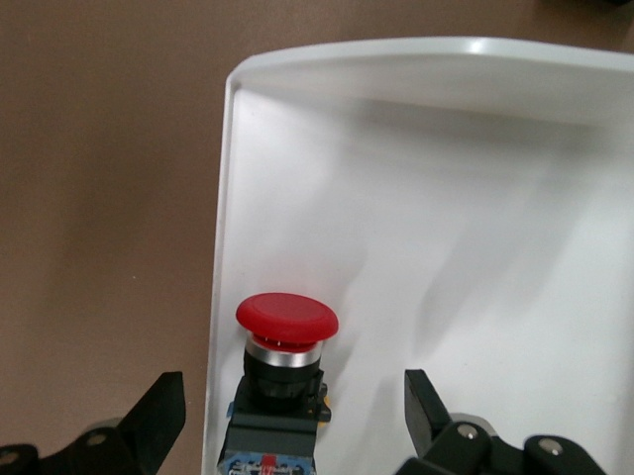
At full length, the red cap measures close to 0.04 meters.
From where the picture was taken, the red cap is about 0.14 meters away.
